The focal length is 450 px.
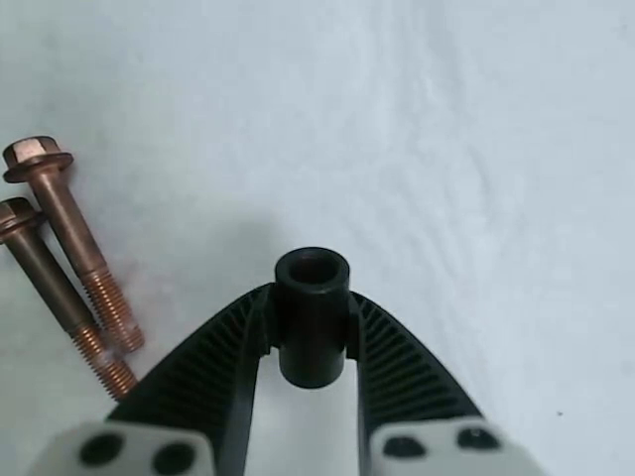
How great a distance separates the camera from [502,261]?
0.143 m

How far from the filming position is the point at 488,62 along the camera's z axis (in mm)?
140

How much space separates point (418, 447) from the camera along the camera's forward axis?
0.072 metres

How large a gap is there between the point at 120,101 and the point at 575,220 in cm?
15.3

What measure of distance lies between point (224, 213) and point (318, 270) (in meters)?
0.041

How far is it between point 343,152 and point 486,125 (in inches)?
1.79

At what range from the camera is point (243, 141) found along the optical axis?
148mm

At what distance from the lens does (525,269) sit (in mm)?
143

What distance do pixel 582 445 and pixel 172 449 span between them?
0.442 feet

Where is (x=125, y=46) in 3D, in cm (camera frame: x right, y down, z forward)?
(-6.7, -6.4, 14.9)

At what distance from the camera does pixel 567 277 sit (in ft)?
0.465

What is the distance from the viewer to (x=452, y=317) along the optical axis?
147 millimetres

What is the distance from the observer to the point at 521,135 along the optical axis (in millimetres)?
140

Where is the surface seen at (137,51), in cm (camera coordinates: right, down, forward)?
(-6.3, -6.2, 14.9)

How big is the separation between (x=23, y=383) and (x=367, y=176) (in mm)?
142

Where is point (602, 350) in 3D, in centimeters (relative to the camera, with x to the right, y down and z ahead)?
(8.8, 3.6, 14.2)

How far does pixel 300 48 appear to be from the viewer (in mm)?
144

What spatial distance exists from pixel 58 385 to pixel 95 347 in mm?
26
